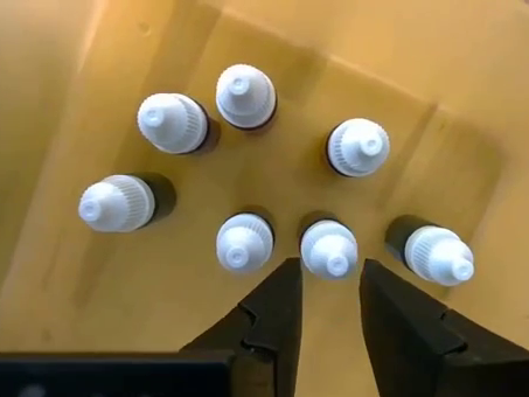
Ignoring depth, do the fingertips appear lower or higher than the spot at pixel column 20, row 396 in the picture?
higher
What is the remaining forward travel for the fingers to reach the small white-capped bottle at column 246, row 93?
0.8 cm
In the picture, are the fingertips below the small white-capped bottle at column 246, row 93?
yes
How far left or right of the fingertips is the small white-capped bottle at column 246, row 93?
2.5 cm to the left
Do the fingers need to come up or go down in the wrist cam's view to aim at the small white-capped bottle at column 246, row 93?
up
